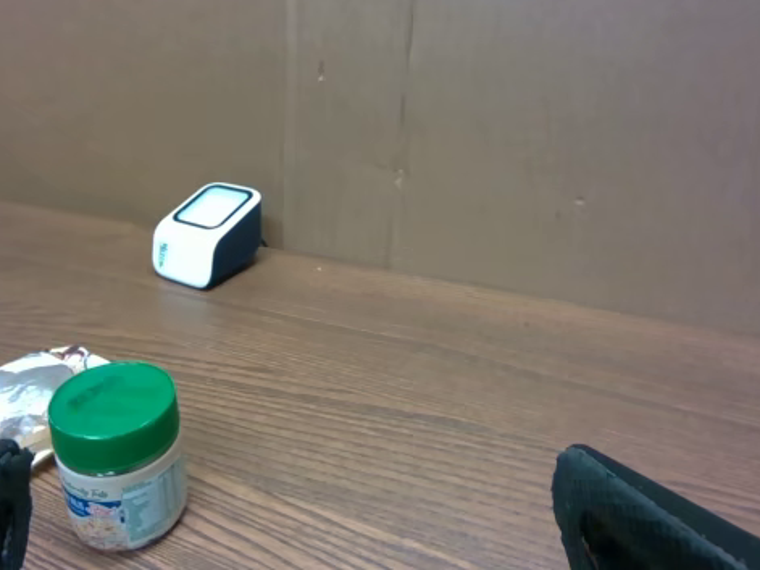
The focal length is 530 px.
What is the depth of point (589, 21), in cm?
48.0
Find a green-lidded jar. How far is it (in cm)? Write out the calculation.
Pixel: (113, 415)
Edges: (59, 466), (180, 446)
Size in pixels = sqrt((180 - 59)^2 + (466 - 446)^2) = 123 px
Physical size: about 6.0 cm
Depth = focal length * physical size / size in pixels = 530 * 6.0 / 123 = 25.9 cm
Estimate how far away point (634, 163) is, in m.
0.507
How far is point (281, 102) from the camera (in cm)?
63.2
